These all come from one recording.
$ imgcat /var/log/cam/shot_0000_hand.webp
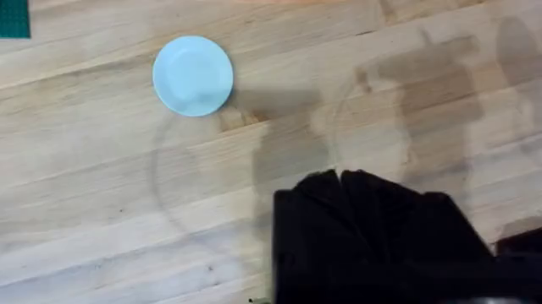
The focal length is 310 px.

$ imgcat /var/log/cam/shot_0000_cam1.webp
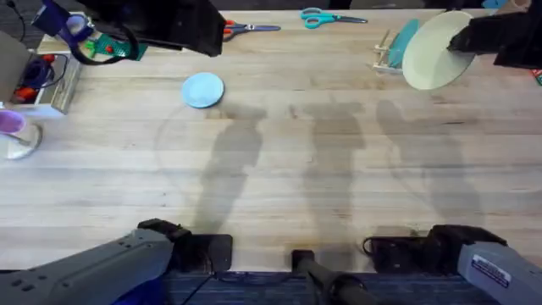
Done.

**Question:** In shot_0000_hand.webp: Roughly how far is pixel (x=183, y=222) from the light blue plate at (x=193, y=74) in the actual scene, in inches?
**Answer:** Close to 8.8in.

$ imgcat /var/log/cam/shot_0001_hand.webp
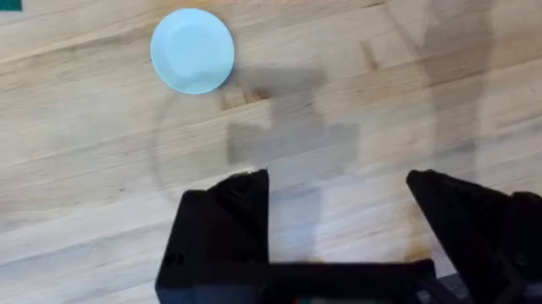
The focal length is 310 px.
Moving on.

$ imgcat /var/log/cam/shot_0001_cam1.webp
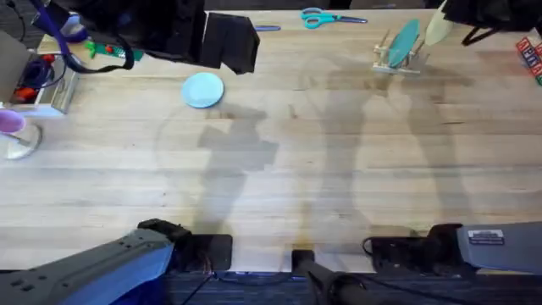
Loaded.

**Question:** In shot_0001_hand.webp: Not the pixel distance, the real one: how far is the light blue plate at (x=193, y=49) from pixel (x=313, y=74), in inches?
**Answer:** 6.9in

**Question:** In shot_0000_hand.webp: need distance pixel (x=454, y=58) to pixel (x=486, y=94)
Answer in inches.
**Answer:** I get 3.1in.

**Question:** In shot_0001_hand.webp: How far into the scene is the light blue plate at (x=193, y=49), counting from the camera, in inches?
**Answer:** Estimated at 17.0in.

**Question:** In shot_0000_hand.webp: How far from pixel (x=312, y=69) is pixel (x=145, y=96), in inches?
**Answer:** Best guess: 9.8in.

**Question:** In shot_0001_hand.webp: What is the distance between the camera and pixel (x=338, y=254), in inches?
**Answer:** That's 19.6in.

